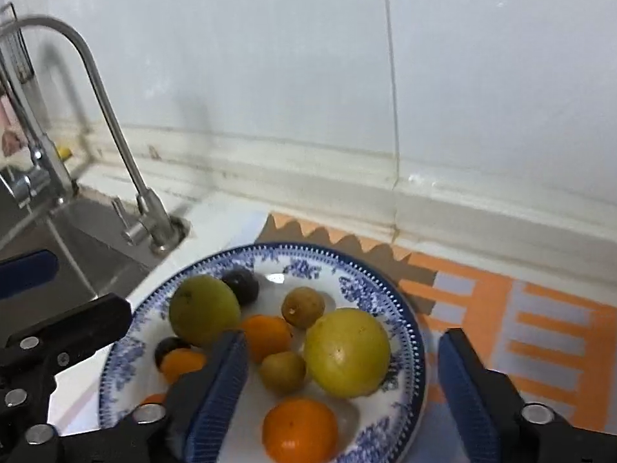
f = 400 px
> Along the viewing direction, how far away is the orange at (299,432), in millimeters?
175
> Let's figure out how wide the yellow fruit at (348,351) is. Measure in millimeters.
47
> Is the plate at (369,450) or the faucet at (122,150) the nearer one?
plate
